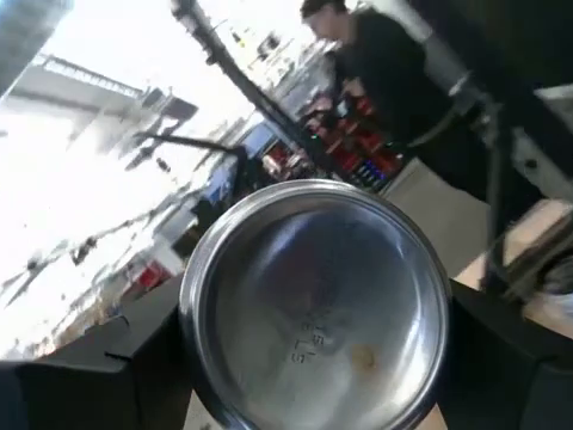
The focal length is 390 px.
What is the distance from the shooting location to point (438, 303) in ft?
0.268

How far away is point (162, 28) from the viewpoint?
9.377ft

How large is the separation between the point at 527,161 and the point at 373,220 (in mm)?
536

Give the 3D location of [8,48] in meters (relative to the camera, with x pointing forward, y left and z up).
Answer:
(2.254, 1.655, 0.993)

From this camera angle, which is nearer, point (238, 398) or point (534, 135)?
point (238, 398)

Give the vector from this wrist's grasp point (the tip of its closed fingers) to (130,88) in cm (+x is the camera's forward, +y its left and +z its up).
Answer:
(294.5, 125.2, 102.5)

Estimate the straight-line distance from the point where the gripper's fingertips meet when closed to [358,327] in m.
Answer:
0.026

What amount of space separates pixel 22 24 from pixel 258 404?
2.870 m

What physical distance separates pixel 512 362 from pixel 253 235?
0.053 metres

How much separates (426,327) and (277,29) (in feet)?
10.687

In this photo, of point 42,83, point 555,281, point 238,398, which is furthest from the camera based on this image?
point 42,83

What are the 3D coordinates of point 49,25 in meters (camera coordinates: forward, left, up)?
(2.311, 1.444, 1.153)

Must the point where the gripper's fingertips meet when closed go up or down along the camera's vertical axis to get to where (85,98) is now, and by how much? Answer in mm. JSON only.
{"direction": "up", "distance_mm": 901}

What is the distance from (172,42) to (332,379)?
10.937 feet

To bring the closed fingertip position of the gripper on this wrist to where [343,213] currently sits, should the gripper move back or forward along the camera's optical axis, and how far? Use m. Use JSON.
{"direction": "back", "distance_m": 0.023}

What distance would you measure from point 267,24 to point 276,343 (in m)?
3.265

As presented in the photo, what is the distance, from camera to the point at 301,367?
8.3cm

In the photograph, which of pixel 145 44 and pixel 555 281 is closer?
pixel 555 281

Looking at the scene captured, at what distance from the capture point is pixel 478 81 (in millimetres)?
476

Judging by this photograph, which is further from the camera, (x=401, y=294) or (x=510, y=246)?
(x=510, y=246)

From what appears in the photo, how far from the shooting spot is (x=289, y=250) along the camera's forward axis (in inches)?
3.41

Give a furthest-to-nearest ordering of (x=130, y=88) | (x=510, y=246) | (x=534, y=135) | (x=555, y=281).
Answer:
1. (x=130, y=88)
2. (x=510, y=246)
3. (x=534, y=135)
4. (x=555, y=281)

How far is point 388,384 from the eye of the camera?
3.21 inches

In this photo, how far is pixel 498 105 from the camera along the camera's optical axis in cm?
48.1

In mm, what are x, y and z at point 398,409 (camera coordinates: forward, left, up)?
(78, -23, -39)

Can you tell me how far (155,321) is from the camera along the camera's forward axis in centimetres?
7.1

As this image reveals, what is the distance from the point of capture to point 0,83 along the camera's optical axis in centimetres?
239.0
